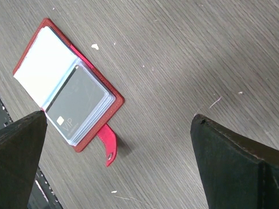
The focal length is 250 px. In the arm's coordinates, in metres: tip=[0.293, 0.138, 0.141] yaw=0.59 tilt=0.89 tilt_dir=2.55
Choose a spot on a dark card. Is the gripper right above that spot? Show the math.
Dark card: at (80, 103)
Where the gripper would land: (170, 97)
Gap right in the picture ≈ -0.112 m
Gap up in the picture ≈ -0.012 m
Picture right, in the arm's axes = (cos(yaw), sin(yaw)) = (cos(0.59), sin(0.59)) = (0.831, 0.556)
Picture up, in the arm's axes = (-sin(yaw), cos(yaw)) = (-0.556, 0.831)
Move = gap right × picture right + gap up × picture up = -0.112 × (0.831, 0.556) + (-0.012) × (-0.556, 0.831) = (-0.086, -0.072) m
Target = tip + move = (0.293, 0.138) + (-0.086, -0.072) = (0.207, 0.066) m
Distance to move = √((-0.086)² + (-0.072)²) = 0.112 m
Lined up (within 0.02 m)? 0.112 ≥ 0.02, so no
